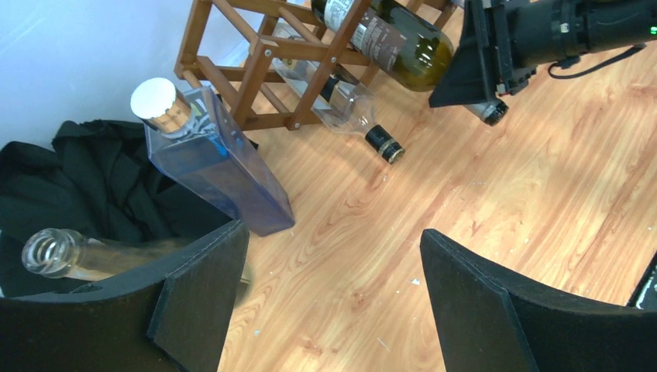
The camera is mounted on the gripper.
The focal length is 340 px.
- Suppose the dark brown wine rack at x=197, y=69 gets flicked horizontally so it leaves the picture as soon as possible. Does it go left or right?
1. right 2. left
- 2. left
- If the square blue bottle at x=201, y=151 were pushed sideways until it fit snugly against the dark green bottle at x=395, y=38, which way would it travel in the photo, right or left?
1. right 2. left
- 1. right
- To approach the black cloth at x=87, y=187, should a gripper at the image's centre head left or right in the picture?
1. right 2. left
- 2. left
- If you set aside whichever of the dark green bottle at x=395, y=38 and the square blue bottle at x=201, y=151 is farther from the camera, is the dark green bottle at x=395, y=38 what remains?
1. no 2. yes
- 1. no
- If a tracker's offset is estimated x minus true x (rightward positive), and it put the estimate on the dark green bottle at x=395, y=38 when the truth was the square blue bottle at x=201, y=151, is the offset negative or positive?
1. positive 2. negative
- 1. positive
- If this were one lens of a stereo pair, which would show the smaller disparity between left and right images: the dark green bottle at x=395, y=38 or the square blue bottle at x=201, y=151?
1. the dark green bottle 2. the square blue bottle
- 1. the dark green bottle
